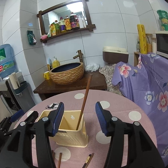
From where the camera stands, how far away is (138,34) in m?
0.744

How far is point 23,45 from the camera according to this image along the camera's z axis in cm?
62.2

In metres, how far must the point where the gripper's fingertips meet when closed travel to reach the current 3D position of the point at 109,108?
0.323

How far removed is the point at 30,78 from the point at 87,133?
0.863 metres

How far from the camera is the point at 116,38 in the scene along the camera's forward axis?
33.00 inches

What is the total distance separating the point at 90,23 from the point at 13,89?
46.26 inches

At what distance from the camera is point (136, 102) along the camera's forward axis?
0.526m

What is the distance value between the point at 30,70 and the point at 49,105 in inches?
21.59

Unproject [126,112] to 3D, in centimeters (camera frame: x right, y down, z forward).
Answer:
(21.8, 14.6, 34.8)

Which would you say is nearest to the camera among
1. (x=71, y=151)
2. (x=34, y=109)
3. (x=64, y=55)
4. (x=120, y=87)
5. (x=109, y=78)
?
(x=71, y=151)

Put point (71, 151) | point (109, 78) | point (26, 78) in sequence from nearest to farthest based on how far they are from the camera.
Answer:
point (71, 151), point (109, 78), point (26, 78)

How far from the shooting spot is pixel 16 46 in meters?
0.597

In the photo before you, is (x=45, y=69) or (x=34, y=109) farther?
(x=45, y=69)

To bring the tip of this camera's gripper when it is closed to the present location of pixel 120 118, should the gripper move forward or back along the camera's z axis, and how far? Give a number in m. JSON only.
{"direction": "forward", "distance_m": 0.195}

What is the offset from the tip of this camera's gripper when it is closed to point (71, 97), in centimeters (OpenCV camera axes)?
(-8.3, 6.1, 43.4)

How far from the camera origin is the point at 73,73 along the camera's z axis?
706 mm

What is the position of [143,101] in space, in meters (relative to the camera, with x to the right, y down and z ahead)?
(0.549, 0.161, 0.564)

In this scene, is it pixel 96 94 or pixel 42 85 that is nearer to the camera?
pixel 96 94

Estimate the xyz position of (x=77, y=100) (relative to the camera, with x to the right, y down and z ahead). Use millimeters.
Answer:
(-40, 110, 517)

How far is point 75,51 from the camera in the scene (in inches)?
38.75

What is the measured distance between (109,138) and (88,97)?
32.1 centimetres

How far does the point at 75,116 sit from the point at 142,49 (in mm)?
965

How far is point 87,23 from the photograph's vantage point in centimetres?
77.9

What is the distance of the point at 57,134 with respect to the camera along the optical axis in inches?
7.47

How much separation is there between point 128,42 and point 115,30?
232 millimetres

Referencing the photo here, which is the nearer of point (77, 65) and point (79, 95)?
point (79, 95)

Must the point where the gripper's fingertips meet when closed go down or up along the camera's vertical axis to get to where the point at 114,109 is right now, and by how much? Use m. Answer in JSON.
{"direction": "down", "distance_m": 0.100}
